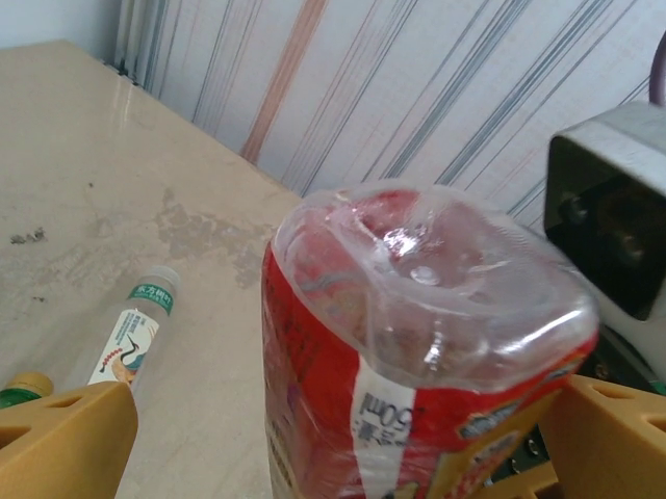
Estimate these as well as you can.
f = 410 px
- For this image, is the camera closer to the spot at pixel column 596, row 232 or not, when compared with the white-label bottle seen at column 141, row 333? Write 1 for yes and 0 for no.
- 1
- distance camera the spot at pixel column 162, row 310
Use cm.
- Its depth is about 36.6 cm.
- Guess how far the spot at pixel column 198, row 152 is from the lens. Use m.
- Roughly 0.606 m.
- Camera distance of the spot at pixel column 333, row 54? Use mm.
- I'd say 588 mm.
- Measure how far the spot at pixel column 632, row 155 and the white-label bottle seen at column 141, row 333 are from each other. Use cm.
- It comes to 33.2 cm.
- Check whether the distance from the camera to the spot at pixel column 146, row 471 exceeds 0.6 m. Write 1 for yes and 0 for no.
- 0
